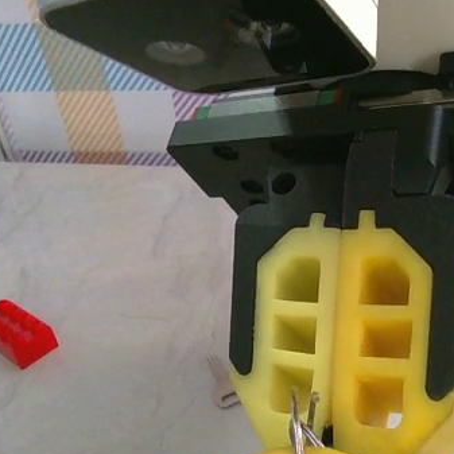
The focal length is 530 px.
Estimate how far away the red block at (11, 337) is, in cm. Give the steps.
True size ≈ 3.3 cm
Opposite edges: (1, 352), (29, 314)
Apparent size = sqrt((29 - 1)^2 + (352 - 314)^2) = 47 px
Depth = focal length * true size / apparent size = 530 * 3.3 / 47 = 37.2 cm
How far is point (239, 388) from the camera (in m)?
0.119
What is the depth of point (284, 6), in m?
0.071
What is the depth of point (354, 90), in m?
0.120
